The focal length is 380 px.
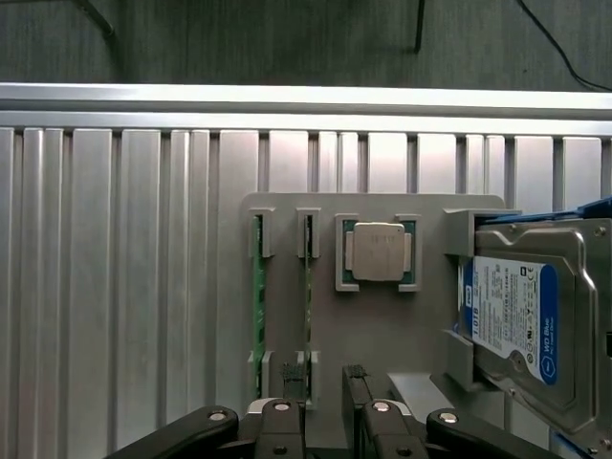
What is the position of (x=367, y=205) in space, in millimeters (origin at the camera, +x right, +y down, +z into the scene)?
(49, -23, 296)

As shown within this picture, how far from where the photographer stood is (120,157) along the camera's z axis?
0.307 m

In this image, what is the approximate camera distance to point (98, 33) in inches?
44.81

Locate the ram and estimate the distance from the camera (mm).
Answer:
[308, 288], 279 mm

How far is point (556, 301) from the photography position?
17.8cm

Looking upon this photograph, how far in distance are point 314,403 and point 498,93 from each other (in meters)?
0.285

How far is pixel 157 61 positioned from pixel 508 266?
47.70 inches

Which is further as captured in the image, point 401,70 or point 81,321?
point 401,70

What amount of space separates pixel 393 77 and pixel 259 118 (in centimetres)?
99.1

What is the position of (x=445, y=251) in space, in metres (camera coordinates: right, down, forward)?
(0.110, 0.014, 0.295)

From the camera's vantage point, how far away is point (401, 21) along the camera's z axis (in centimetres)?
116.7

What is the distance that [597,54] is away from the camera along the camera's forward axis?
1189mm

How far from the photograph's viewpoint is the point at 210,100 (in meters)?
0.304

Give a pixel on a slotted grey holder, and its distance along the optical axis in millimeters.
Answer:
(382, 335), 295 millimeters

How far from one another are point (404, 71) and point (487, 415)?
1095 mm

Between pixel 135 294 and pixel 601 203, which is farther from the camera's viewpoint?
pixel 135 294

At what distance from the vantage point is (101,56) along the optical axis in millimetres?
1136

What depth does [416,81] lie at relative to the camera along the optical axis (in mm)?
1162

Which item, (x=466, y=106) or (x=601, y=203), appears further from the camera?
(x=466, y=106)
